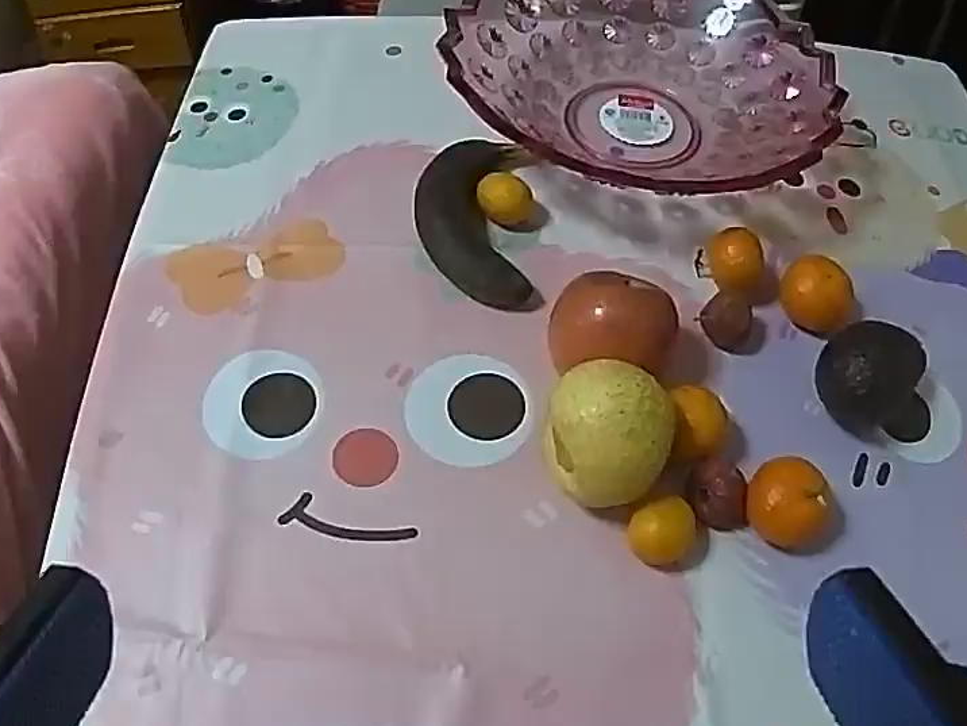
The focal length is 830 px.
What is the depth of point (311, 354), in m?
0.47
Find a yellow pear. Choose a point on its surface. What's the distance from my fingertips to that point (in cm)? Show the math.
Where the fingertips would meet: pixel (449, 557), depth ≈ 13.1 cm
Yellow pear: pixel (608, 433), depth ≈ 36.1 cm
Forward = object depth - fingertip depth = 36.1 - 13.1 = 23.0 cm
Right of the fingertips ≈ 7.0 cm
Down from the fingertips ≈ 0.6 cm
Distance = √(forward² + right² + down²) = √(23.0² + 7.0² + 0.6²) = 24.0 cm
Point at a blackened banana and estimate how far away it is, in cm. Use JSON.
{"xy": [463, 244], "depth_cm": 48.0}
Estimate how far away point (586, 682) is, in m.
0.36
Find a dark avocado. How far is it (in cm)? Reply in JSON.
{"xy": [869, 375], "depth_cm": 39.8}
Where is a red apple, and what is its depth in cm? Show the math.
Position in the image: (612, 321)
Opposite edges: (550, 321), (680, 323)
Apparent span = √((680 - 550)² + (323 - 321)²) = 130 px
Actual span ≈ 6.7 cm
Distance = focal length × actual span / apparent span = 830 × 6.7 / 130 = 42.8 cm
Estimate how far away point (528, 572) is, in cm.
39.1
